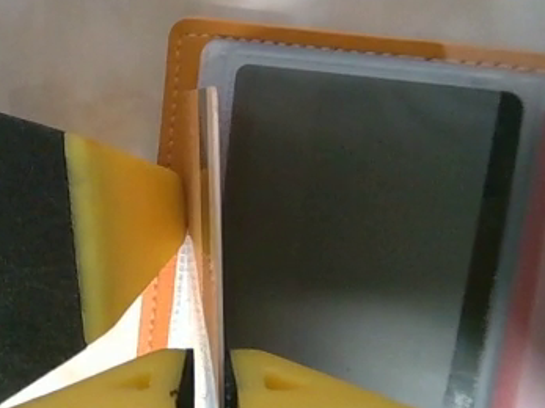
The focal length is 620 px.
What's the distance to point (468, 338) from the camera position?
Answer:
11.9cm
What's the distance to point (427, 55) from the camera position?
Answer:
11.9cm
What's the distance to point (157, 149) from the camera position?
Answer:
14.7cm
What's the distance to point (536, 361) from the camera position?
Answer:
11.5cm
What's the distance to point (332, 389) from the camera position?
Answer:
7.9cm
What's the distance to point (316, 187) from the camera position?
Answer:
12.4cm
